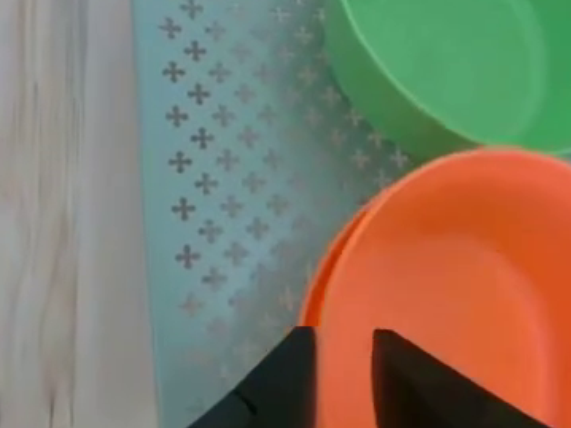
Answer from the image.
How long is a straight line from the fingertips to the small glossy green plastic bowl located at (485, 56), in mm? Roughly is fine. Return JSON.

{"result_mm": 144}

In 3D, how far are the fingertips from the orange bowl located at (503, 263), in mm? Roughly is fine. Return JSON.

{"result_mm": 78}

